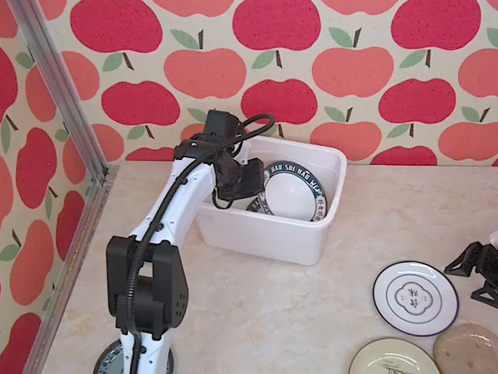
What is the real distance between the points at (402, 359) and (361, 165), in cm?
54.8
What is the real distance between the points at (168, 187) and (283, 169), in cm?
41.5
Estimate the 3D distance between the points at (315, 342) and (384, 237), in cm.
31.6
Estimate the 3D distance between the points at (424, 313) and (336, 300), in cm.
18.5
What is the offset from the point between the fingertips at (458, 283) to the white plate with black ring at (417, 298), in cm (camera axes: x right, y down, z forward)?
-5.5, 4.7, 9.5
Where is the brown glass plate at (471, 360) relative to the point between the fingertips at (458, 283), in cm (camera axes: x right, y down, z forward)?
3.2, 15.4, 1.8
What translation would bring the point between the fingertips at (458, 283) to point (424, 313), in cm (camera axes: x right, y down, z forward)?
-4.5, 7.3, 7.2
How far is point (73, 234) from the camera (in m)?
1.160
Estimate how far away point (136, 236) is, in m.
0.607
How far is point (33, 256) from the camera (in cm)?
90.8
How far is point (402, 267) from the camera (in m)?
1.024
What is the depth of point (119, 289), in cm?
60.3
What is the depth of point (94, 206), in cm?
121.7
